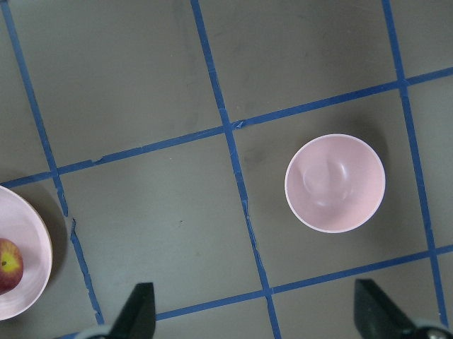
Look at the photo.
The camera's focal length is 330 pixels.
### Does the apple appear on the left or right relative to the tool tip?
Left

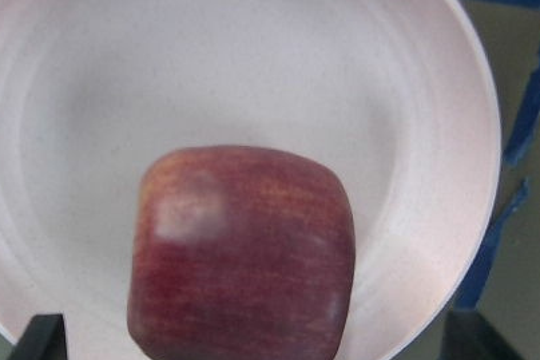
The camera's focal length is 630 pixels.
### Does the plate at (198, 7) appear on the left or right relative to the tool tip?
Left

